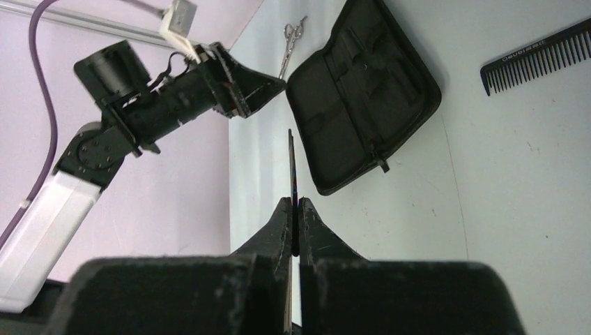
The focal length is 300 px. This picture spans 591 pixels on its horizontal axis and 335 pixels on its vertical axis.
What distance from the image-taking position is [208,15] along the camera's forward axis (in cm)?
77.2

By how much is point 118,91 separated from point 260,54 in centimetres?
42.6

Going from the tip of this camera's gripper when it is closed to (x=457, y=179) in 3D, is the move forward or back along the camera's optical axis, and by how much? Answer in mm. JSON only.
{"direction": "forward", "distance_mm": 140}

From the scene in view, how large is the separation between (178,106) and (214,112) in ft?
1.901

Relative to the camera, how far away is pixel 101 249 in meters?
0.737

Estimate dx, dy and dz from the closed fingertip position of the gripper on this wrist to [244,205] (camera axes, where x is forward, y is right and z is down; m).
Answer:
(0.608, -0.135, 0.075)

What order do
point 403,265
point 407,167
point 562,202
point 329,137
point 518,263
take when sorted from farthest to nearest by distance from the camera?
point 329,137 → point 407,167 → point 518,263 → point 562,202 → point 403,265

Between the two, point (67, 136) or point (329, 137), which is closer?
point (329, 137)

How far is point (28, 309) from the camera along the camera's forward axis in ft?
1.197

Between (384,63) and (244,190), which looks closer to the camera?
(384,63)

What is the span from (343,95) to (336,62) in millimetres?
59

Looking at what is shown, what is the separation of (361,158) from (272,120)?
30.1 cm

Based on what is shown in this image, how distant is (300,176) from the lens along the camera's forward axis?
534mm

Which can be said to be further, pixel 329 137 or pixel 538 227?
pixel 329 137

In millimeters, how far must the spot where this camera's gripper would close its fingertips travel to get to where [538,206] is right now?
208

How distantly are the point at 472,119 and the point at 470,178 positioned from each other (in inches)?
2.16

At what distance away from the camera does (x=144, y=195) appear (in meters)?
0.806

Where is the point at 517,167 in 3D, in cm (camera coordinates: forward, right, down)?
(24.6, 18.2, -0.1)

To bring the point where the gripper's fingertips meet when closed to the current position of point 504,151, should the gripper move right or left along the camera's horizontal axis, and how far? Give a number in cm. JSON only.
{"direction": "right", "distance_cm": 17.8}

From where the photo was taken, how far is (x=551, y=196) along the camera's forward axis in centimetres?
22.6

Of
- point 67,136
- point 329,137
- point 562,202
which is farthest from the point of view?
point 67,136

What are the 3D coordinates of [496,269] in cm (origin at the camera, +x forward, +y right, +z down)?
(25.7, 17.2, 8.7)

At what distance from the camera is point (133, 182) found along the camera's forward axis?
798 millimetres

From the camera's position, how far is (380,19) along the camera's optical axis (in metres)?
0.369

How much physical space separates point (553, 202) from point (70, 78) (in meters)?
0.974

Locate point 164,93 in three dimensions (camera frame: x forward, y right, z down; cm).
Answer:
(37.7, -16.8, -9.5)

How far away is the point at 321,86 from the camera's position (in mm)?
457
